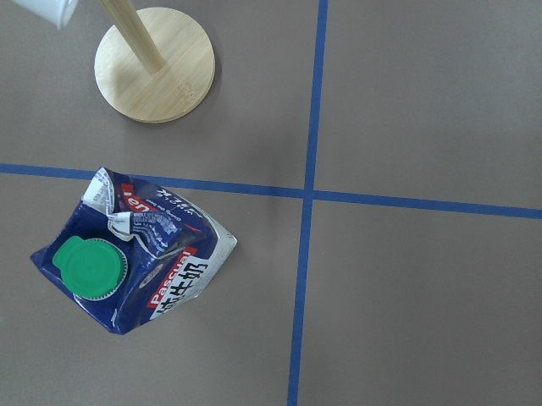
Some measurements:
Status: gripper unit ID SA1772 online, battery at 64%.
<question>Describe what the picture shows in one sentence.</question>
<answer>A crumpled dark blue and white package with a green cap lies on a grey surface marked with blue lines, near a round wooden base with a post.</answer>
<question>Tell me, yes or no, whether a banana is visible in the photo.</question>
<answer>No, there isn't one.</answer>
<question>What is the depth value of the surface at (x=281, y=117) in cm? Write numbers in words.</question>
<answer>forty-two centimetres</answer>
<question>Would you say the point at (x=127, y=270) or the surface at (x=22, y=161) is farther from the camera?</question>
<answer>the surface at (x=22, y=161)</answer>
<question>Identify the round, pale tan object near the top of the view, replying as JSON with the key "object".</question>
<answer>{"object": "round wooden base with an upright post"}</answer>
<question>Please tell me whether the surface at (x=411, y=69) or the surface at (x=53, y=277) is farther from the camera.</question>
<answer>the surface at (x=411, y=69)</answer>
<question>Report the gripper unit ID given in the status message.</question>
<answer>SA1772</answer>
